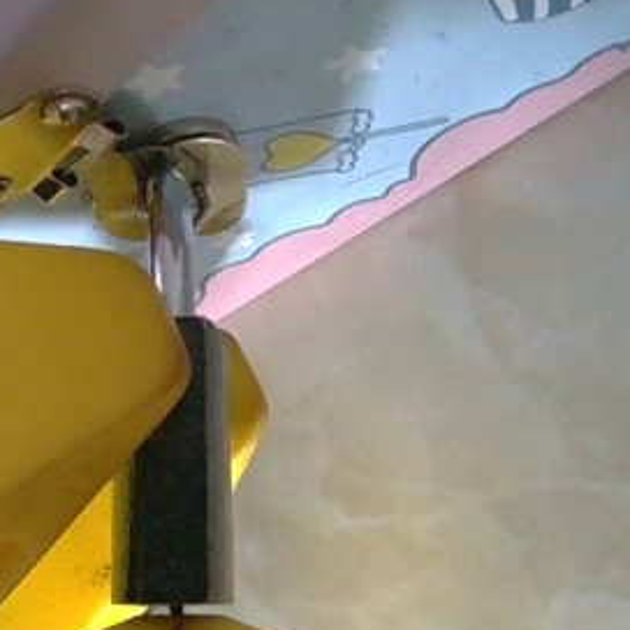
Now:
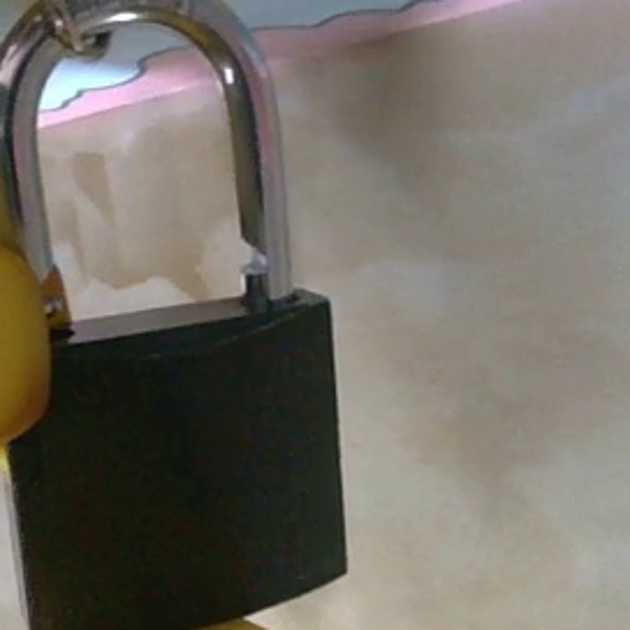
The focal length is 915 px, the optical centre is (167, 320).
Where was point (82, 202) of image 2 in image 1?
hidden
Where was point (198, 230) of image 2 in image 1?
out of view
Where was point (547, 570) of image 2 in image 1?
out of view
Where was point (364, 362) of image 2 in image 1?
out of view
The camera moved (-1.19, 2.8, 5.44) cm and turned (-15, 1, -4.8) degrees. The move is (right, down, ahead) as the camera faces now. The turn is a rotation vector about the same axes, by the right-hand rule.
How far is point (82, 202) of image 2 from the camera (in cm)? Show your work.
Same point in image 1: hidden, so can't triangulate
Depth ~ 15.0 cm
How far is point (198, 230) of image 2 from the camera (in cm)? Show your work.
Same point in image 1: out of view, so can't triangulate
Depth ~ 12.9 cm
